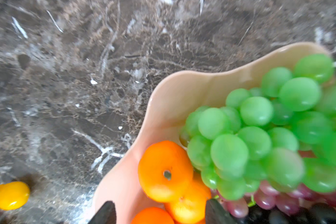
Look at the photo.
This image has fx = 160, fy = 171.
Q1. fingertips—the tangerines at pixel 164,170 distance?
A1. Something like 0.026 metres.

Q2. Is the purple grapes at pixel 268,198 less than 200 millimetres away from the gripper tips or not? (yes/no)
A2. Yes

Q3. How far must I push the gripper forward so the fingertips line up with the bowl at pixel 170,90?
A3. 0.051 metres from the fingertips.

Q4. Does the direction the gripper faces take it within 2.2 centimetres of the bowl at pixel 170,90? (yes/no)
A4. No

